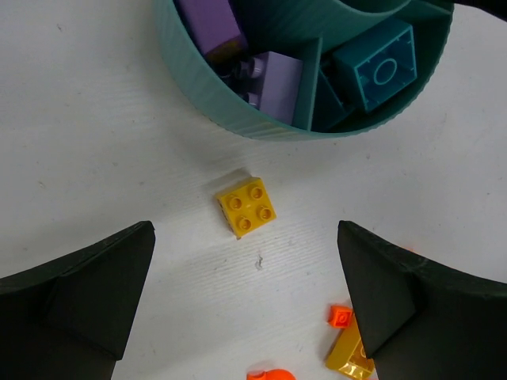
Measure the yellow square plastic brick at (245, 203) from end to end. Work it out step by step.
True size ≈ 3.3 cm
Edge pixels: (236, 184), (257, 227)
Size in pixels = √((257 − 236)² + (227 − 184)²) = 48 px
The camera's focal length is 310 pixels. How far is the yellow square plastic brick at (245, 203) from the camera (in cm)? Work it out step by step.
Depth = focal length × true size / size in pixels = 310 × 3.3 / 48 = 21.3 cm
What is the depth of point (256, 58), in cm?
14.2
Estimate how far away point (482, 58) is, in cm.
29.7
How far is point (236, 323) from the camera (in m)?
0.238
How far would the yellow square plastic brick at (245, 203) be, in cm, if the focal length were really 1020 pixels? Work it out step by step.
Depth = focal length × true size / size in pixels = 1020 × 3.3 / 48 = 70.1 cm
